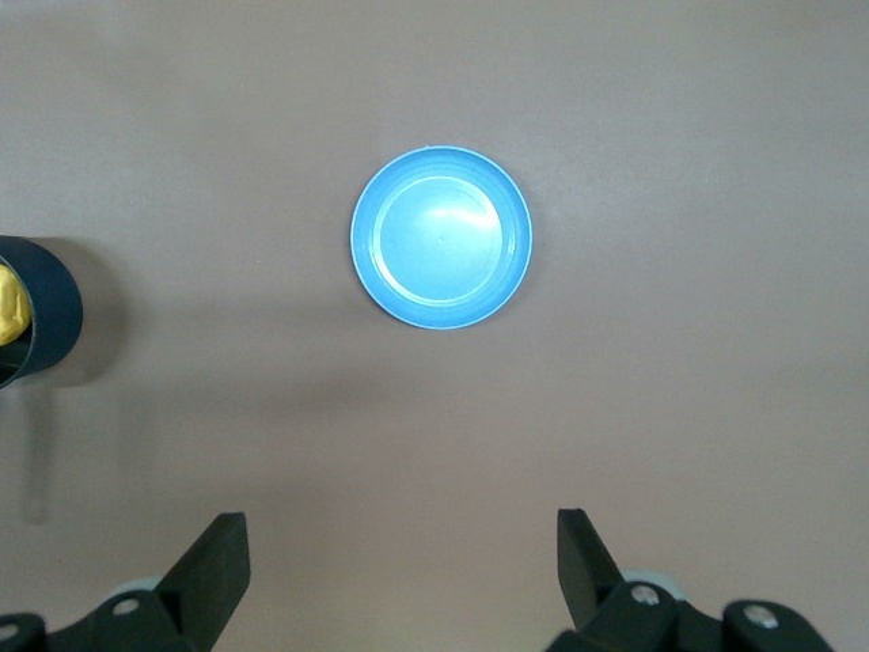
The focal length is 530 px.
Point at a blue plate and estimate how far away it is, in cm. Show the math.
Pixel: (441, 220)
Endpoints: (350, 237), (531, 237)
Size in pixels = 531 − 350 = 181 px
Physical size ≈ 19.7 cm
Depth = focal length × physical size / size in pixels = 530 × 19.7 / 181 = 57.7 cm
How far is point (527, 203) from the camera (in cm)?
58.8
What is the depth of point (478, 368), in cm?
61.8
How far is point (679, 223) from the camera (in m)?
0.592
